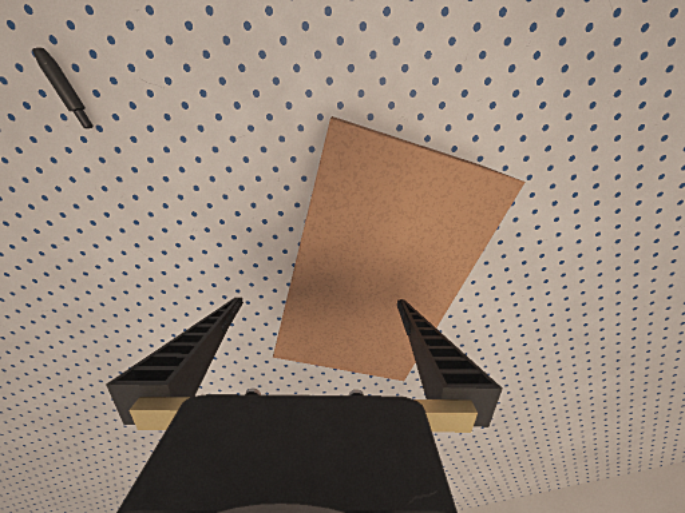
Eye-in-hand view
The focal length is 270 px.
**Question:** What distance separates the spot at (443, 309) from the plug at pixel (62, 86)?
(A) 605 mm
(B) 280 mm
(C) 60 mm
(D) 129 mm
**Answer:** B

**Question:** depth check: the box at pixel (384, 247) vs the spot at (106, 338), which is farther
(A) the box at pixel (384, 247)
(B) the spot at (106, 338)
**Answer:** B

**Question:** how far away is the box at pixel (384, 247) from the spot at (450, 285)
(A) 55 mm
(B) 115 mm
**Answer:** A

**Question:** How do the spot at (450, 285) and the spot at (38, 389) compare, which is closer to the camera?
(A) the spot at (38, 389)
(B) the spot at (450, 285)
**Answer:** B

**Question:** How far back from the lens is the plug at pixel (62, 86)?
(A) 162 mm
(B) 74 mm
**Answer:** A

**Question:** camera to the spot at (455, 170) distance pls
(A) 145 mm
(B) 72 mm
**Answer:** A

**Question:** Tell which is farther away: the spot at (443, 309) or the spot at (99, 380).
(A) the spot at (99, 380)
(B) the spot at (443, 309)
**Answer:** A

